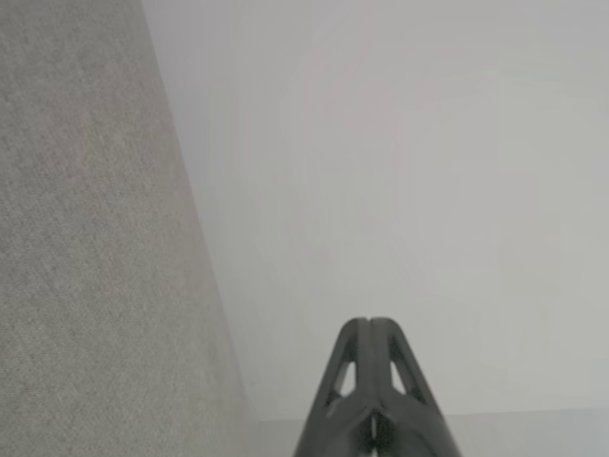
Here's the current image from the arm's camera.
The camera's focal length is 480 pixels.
How far away from the viewer does the spot at pixel (291, 328) sit? [centimetres] Return JSON.
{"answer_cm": 77}

How far away from the viewer does the spot at pixel (130, 422) sit? [centimetres] Return JSON.
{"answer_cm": 30}

Estimate depth: the spot at pixel (197, 303). [centimetres] Return JSON.
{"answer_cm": 43}

What's the depth of the spot at pixel (234, 135) in this frame? [centimetres] Return JSON.
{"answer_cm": 61}

What is the distance between the spot at pixel (130, 422) and the spot at pixel (197, 303), measured point to point? [centimetres] Return JSON.
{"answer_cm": 14}

